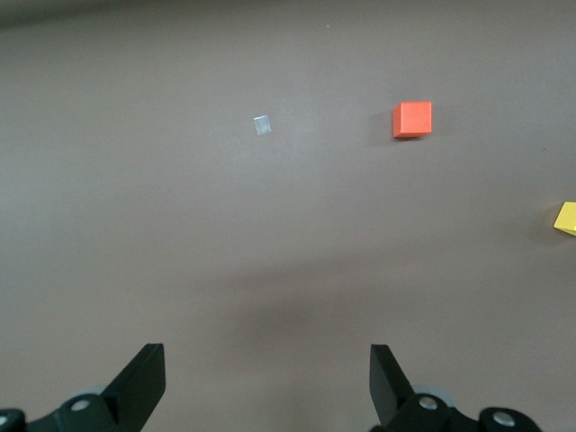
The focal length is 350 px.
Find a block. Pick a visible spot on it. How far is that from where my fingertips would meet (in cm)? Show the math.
Where the fingertips would meet: at (268, 351), depth ≈ 16.4 cm
Block: at (410, 116), depth ≈ 54.4 cm
Ahead = object depth - fingertip depth = 54.4 - 16.4 = 38.0 cm
Right of the fingertips ≈ 19.8 cm
Down from the fingertips ≈ -22.4 cm
Straight-line distance = sqrt(ahead^2 + right^2 + down^2) = sqrt(38.0^2 + 19.8^2 + (-22.4)^2) = 48.4 cm
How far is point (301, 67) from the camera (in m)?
0.583
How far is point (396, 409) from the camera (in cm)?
11.4
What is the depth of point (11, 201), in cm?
60.6
